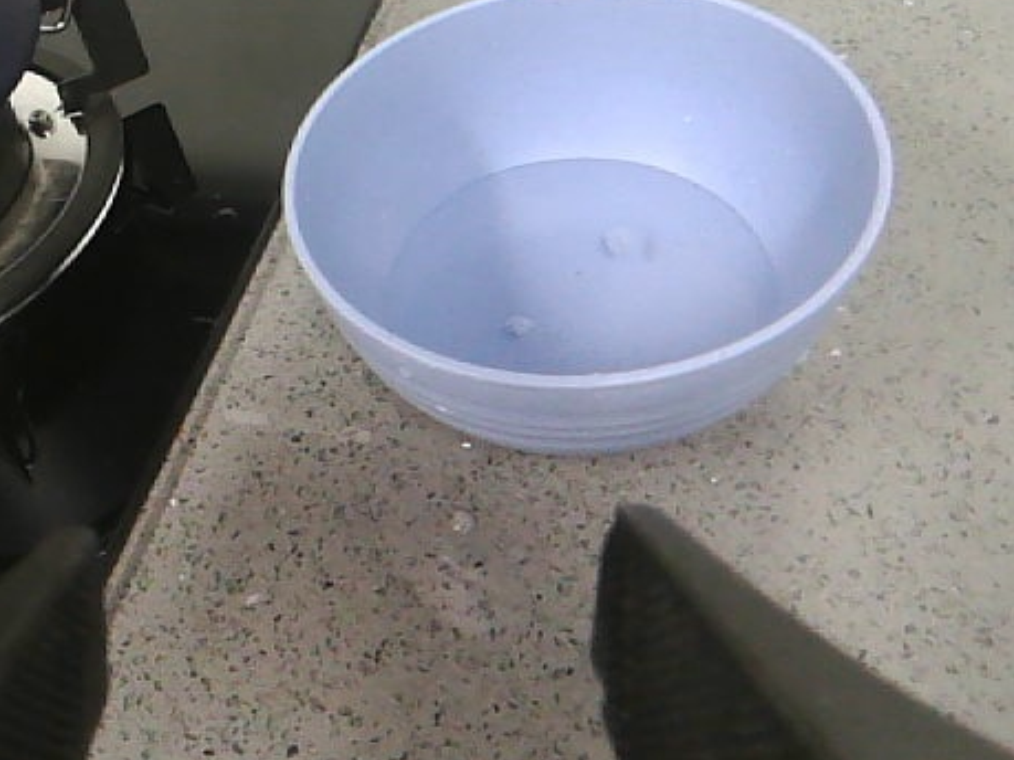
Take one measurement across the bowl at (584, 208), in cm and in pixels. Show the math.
Real size ≈ 14.3 cm
Edges: (343, 333), (855, 77)
Size in pixels = √((855 − 343)² + (333 − 77)²) = 572 px
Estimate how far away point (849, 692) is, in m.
0.08
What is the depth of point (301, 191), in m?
0.29
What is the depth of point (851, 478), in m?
0.28
